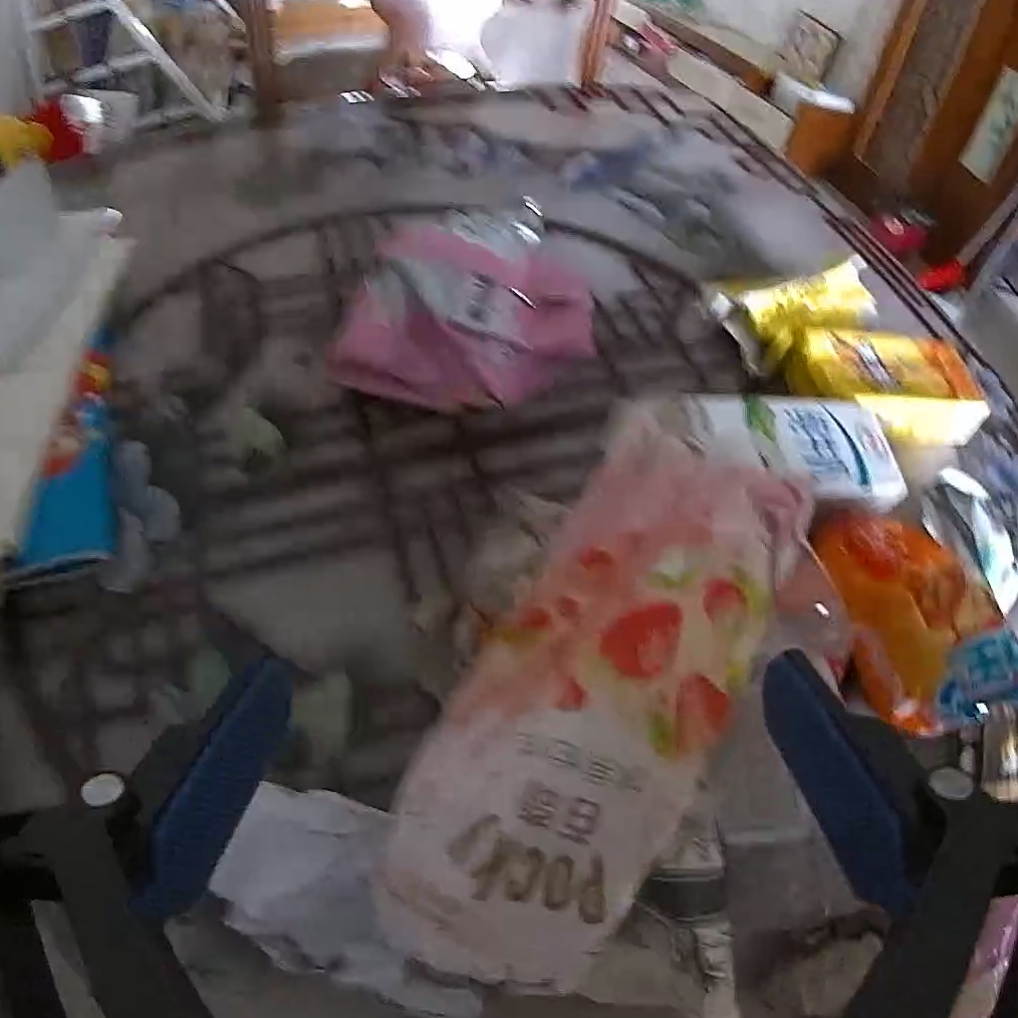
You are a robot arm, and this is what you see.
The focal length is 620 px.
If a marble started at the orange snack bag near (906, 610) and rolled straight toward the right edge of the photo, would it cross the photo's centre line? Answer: no
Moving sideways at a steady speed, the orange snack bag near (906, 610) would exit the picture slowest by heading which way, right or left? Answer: left
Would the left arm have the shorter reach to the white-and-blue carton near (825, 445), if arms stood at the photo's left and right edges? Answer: no
